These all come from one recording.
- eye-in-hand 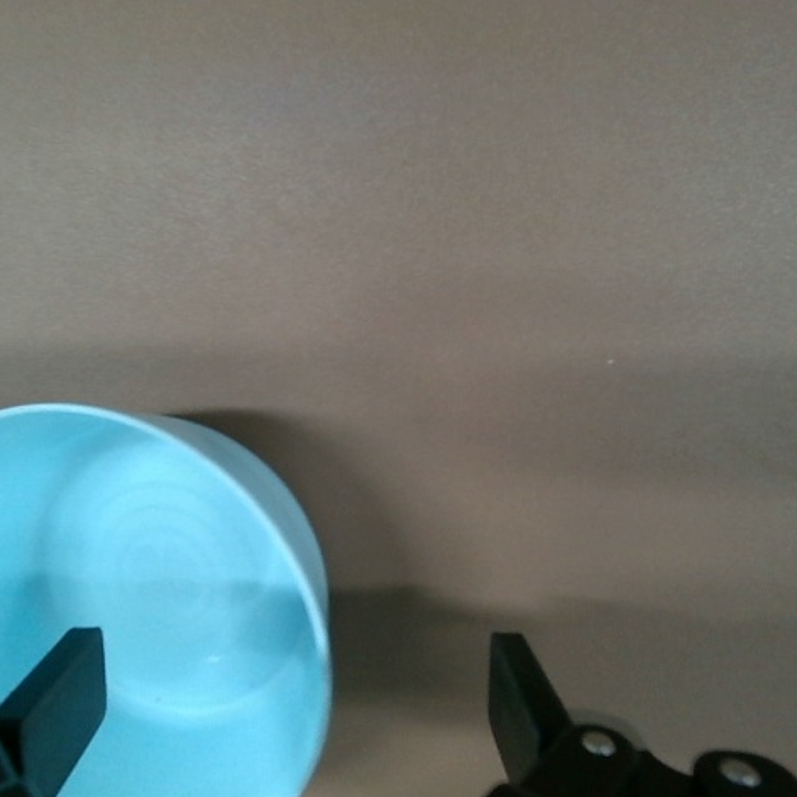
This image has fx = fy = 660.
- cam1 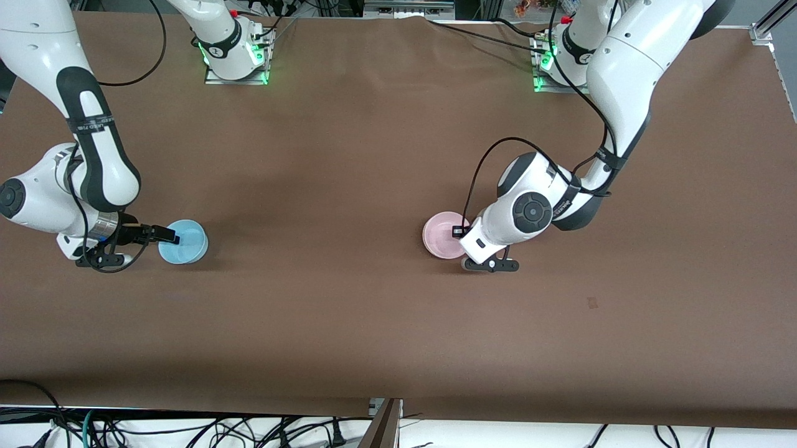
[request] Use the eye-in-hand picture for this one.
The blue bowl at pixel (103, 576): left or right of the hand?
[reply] Looks like left.
